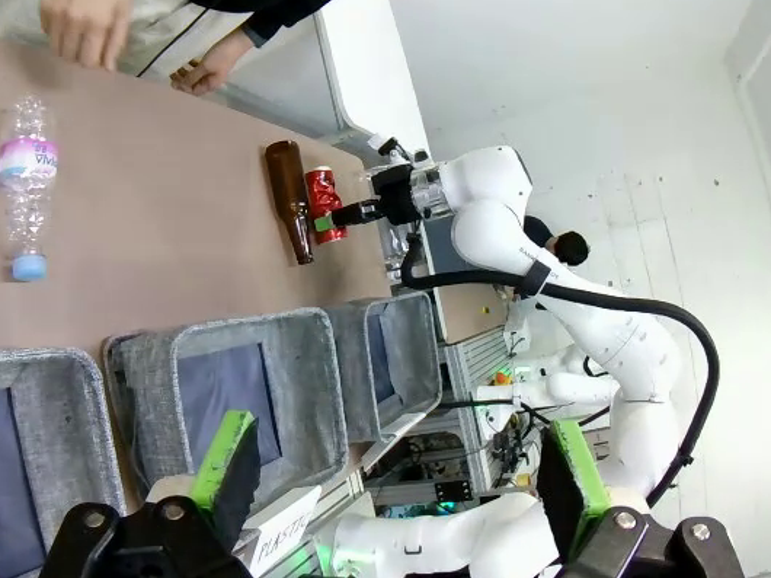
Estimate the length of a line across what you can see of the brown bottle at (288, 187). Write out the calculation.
Physical size ≈ 19.7 cm
Edge pixels: (279, 141), (303, 263)
Size in pixels = √((303 − 279)² + (263 − 141)²) = 124 px
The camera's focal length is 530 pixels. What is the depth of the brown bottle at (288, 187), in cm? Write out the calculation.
Depth = focal length × physical size ÷ size in pixels = 530 × 19.7 ÷ 124 = 84.2 cm
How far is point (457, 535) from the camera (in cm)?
89.1
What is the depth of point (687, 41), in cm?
265.8
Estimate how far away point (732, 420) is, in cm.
289.6
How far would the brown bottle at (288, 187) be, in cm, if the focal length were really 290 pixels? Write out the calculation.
Depth = focal length × physical size ÷ size in pixels = 290 × 19.7 ÷ 124 = 46.1 cm
